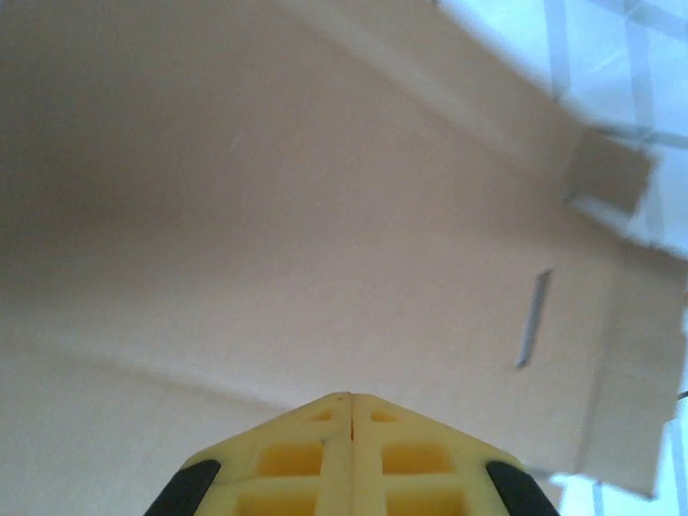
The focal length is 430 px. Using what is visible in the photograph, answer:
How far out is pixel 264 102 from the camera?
17.9 centimetres

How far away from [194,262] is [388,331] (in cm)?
9.3

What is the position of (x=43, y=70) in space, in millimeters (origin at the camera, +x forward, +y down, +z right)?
(143, -64, -101)

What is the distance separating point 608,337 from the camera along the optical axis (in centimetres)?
28.3

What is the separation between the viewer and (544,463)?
0.244 m

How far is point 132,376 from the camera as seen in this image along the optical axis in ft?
0.489

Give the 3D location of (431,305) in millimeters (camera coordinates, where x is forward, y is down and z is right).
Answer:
(213, 23, 45)

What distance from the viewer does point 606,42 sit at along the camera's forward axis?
306 millimetres

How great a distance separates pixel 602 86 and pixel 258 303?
290 millimetres

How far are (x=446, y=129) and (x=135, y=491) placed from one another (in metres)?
0.213

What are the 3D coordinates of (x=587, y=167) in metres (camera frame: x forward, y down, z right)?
(0.284, -0.063, 0.165)

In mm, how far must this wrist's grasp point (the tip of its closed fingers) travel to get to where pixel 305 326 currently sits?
89

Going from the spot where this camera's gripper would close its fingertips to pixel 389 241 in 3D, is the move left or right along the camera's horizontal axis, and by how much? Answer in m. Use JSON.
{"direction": "right", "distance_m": 0.021}

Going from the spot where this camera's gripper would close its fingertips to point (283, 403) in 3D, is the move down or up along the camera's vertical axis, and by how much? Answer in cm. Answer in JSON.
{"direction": "down", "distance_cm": 2.4}

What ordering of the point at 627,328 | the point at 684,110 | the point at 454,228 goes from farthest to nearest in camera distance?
the point at 684,110
the point at 627,328
the point at 454,228

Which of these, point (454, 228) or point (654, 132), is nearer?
point (454, 228)

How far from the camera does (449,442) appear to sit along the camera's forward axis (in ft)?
0.229

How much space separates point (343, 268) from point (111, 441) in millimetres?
110

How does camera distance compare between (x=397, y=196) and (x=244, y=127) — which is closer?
(x=244, y=127)

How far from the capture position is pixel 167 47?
162 millimetres

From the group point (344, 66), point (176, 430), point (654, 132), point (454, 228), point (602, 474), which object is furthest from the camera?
point (654, 132)

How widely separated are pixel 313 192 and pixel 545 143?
166mm

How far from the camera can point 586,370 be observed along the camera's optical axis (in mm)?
269

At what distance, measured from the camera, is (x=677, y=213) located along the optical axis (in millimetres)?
338

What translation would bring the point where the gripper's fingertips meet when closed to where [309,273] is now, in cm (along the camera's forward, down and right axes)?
(9.0, -2.9, -1.6)

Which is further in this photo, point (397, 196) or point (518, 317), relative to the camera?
point (518, 317)

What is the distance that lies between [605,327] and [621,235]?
0.222ft
